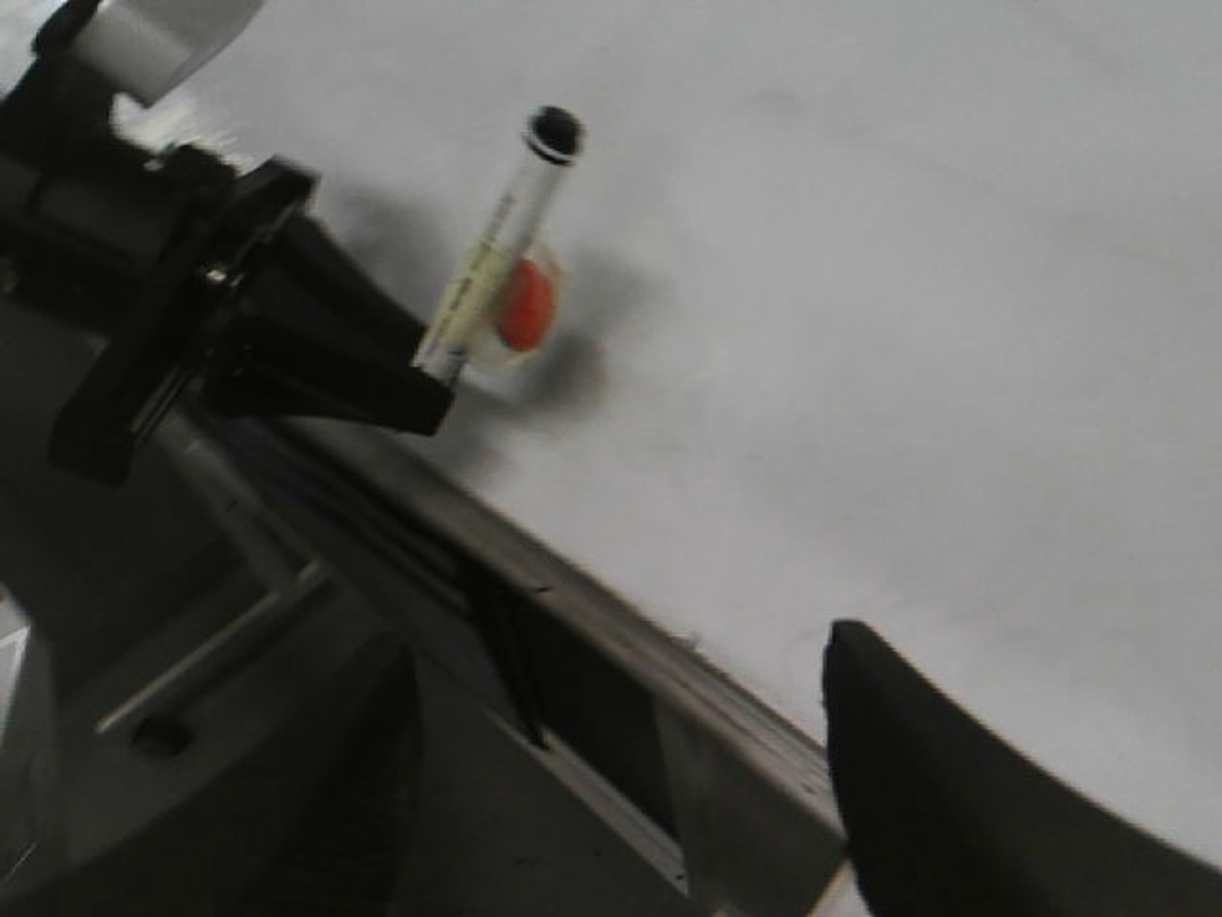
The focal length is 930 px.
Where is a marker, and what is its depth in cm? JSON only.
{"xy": [554, 134], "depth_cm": 26.0}
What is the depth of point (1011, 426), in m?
0.253
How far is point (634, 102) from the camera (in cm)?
32.7
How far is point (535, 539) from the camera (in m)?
0.350
